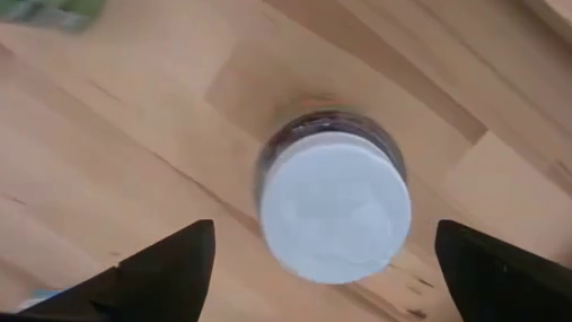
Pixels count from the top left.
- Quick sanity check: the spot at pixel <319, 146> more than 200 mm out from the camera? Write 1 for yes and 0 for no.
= 0
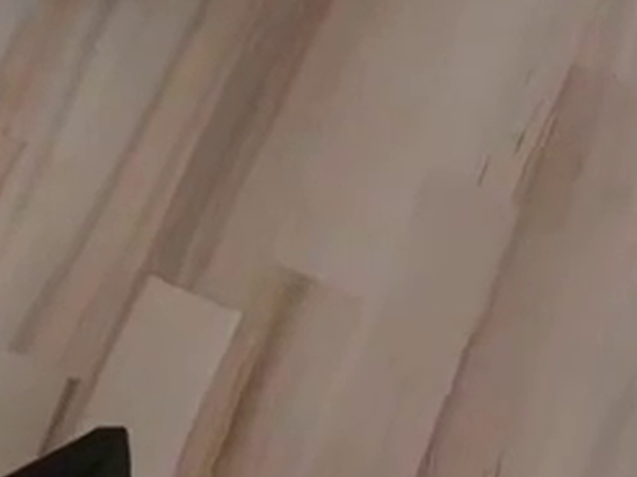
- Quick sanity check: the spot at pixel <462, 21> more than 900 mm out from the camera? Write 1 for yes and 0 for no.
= 0
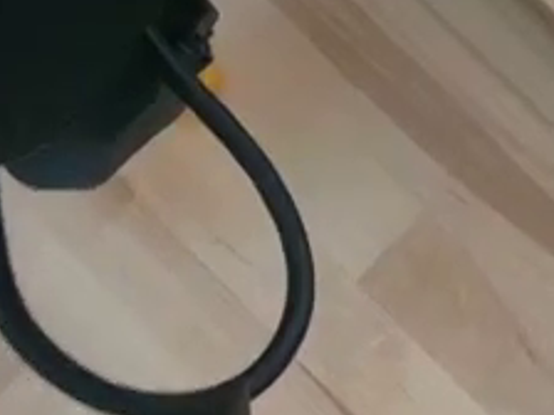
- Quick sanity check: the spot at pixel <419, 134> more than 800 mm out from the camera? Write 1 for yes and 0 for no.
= 0
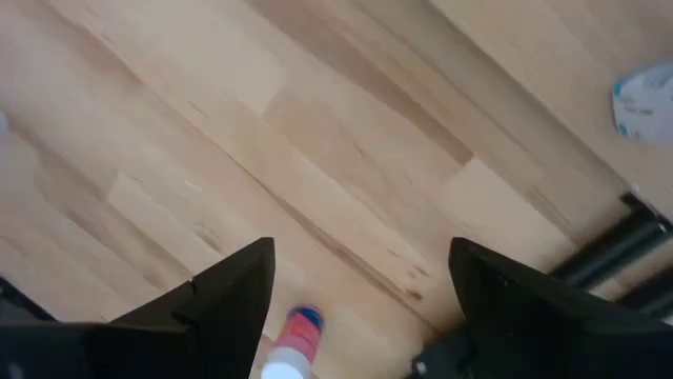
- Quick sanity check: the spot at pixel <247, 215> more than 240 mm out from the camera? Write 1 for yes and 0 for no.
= 1
